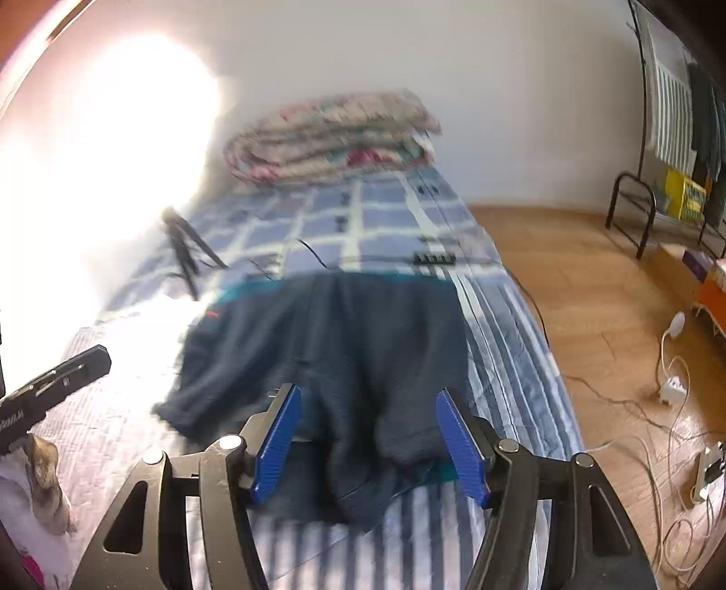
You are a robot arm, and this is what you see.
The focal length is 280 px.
Range to the navy garment seen at x=336, y=344?
Approximately 0.226 m.
Is it the spot at pixel x=560, y=276 or the spot at pixel x=279, y=446 that's closer to the camera?
Should be the spot at pixel x=279, y=446.
Checking: how far is the spot at pixel x=411, y=302 from my camera right now?
Maybe 0.241 m.
Depth difference? the spot at pixel x=529, y=197 vs. the spot at pixel x=247, y=388.
That's about 1.049 m.
Does the spot at pixel x=414, y=383 sit beyond the 0.083 m mark from the camera? Write 1 for yes and 0 for no.
1
What's the distance between the spot at pixel x=529, y=197 and the navy garment seen at x=336, y=344?
Just about 1.553 m.
what depth is the spot at pixel x=546, y=507 at
0.153 m.
